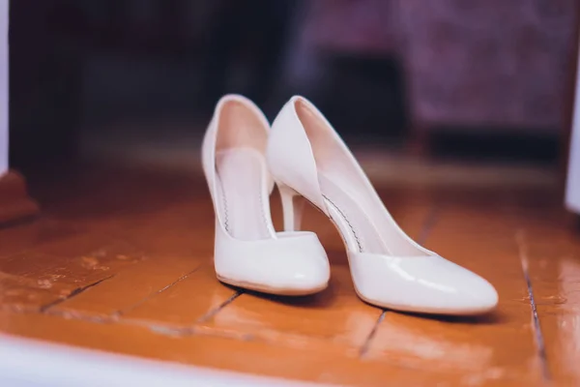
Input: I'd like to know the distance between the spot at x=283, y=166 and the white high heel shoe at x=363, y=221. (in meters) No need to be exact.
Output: 0.08 metres.
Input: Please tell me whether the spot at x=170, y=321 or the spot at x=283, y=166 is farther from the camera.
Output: The spot at x=283, y=166.
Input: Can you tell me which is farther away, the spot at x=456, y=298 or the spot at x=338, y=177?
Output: The spot at x=338, y=177.
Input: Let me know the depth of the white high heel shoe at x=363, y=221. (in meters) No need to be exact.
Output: 0.75 metres.
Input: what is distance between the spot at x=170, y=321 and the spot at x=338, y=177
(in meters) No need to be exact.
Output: 0.21 metres.
